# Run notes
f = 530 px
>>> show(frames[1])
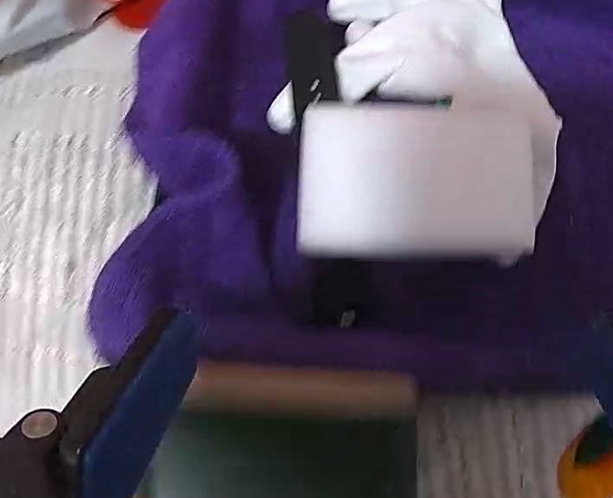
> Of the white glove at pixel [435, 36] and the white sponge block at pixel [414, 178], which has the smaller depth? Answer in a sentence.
In the comparison between the white glove at pixel [435, 36] and the white sponge block at pixel [414, 178], the closer to the camera is the white sponge block.
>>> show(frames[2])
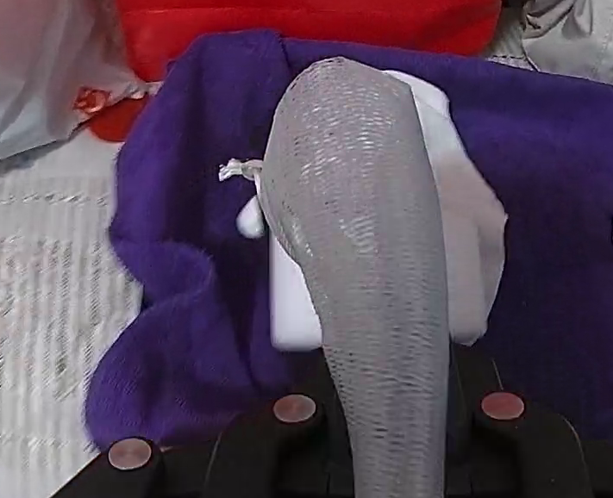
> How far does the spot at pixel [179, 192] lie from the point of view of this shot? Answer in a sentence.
Measured from the camera, the spot at pixel [179, 192] is 231mm away.
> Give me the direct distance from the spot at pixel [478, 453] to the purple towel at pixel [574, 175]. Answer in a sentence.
As the crow flies, the spot at pixel [478, 453] to the purple towel at pixel [574, 175] is 266mm.
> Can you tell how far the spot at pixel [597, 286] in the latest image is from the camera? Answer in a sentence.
The spot at pixel [597, 286] in the latest image is at a depth of 255mm.
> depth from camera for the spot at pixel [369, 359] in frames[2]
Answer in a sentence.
From the lens, the spot at pixel [369, 359] in frames[2] is about 72mm away.
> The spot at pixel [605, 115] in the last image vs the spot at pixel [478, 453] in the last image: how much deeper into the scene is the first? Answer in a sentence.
How much farther the spot at pixel [605, 115] in the last image is than the spot at pixel [478, 453] in the last image from the camera: 219mm.
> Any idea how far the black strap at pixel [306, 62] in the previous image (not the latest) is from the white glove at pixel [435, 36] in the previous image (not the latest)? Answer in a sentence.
The black strap at pixel [306, 62] in the previous image (not the latest) and the white glove at pixel [435, 36] in the previous image (not the latest) are 57mm apart.
